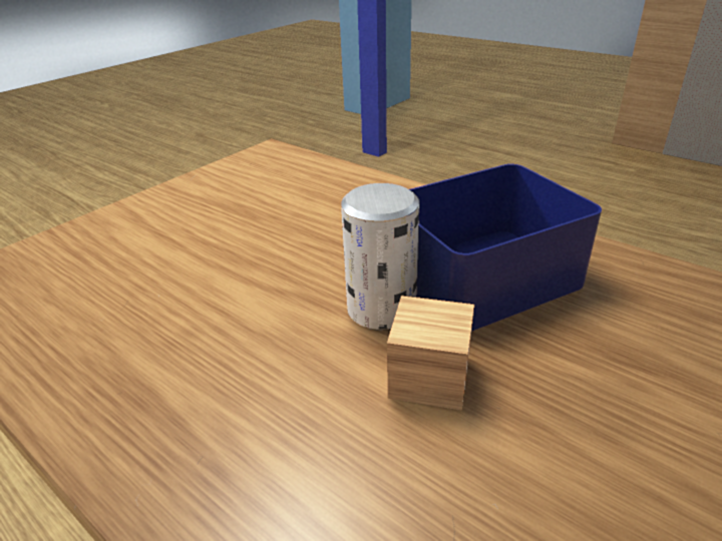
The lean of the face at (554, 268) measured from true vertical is 0°.
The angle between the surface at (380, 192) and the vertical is 90°.
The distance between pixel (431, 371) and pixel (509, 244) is 5.3 inches.
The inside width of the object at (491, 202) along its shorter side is 5.0 inches.
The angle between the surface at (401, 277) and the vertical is 0°.
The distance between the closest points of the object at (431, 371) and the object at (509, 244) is 1.2 inches.
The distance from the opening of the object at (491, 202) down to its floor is 3.3 inches.
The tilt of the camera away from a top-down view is 56°.
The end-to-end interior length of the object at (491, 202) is 6.4 inches.
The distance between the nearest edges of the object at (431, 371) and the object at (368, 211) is 1.0 inches.
